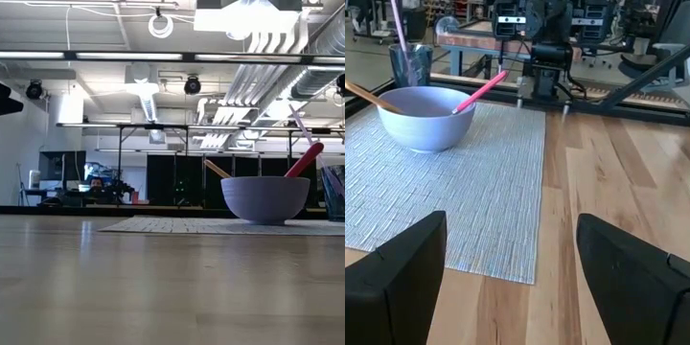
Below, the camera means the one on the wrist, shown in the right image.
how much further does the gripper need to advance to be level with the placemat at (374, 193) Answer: roughly 263 millimetres
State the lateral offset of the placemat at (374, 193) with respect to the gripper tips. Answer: 157 millimetres left
